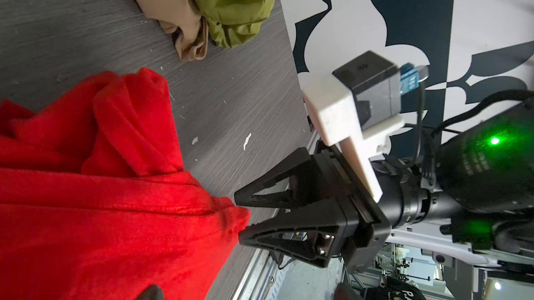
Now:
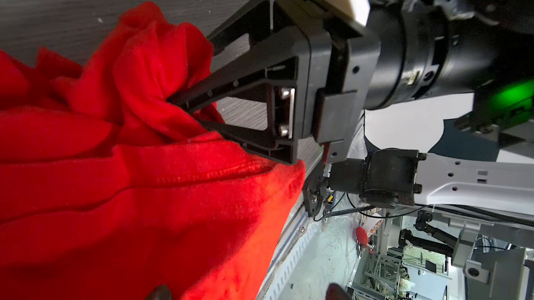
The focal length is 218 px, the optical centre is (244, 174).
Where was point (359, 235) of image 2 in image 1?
hidden
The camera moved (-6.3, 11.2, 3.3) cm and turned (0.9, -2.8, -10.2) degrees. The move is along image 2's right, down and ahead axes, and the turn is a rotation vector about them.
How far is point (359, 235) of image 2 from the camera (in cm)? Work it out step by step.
In image 1: hidden, so can't triangulate
Depth by eye ≈ 72.4 cm
